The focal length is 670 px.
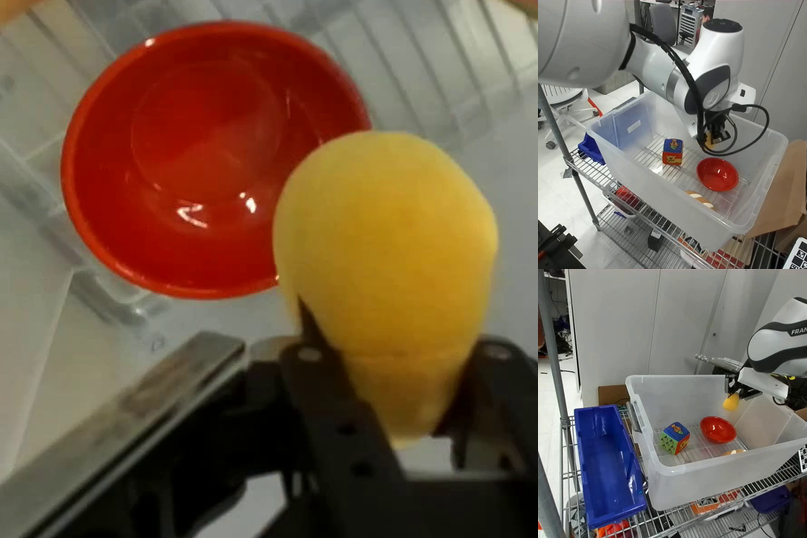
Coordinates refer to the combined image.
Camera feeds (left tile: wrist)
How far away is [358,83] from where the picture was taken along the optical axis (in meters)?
0.38

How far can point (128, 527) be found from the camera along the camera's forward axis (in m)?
0.09

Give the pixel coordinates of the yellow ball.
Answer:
(387, 238)

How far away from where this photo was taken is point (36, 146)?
14.66 inches

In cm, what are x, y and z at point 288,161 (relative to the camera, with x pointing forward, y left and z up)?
(37.8, -1.1, 6.1)

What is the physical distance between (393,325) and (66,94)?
0.917 feet

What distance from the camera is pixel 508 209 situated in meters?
0.45

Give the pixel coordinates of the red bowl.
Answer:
(211, 157)

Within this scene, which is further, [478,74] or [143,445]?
[478,74]

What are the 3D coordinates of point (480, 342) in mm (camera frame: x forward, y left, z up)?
(137, -43, -15)

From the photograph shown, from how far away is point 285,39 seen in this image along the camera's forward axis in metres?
0.30

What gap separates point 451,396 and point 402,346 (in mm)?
22

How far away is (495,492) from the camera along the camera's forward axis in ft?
0.31

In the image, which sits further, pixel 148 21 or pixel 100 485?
pixel 148 21

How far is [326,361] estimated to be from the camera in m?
0.13

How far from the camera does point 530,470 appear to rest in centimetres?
9.2

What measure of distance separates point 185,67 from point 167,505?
28.5 cm

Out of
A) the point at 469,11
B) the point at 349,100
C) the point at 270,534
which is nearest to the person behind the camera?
the point at 270,534

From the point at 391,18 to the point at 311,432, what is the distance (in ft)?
1.03
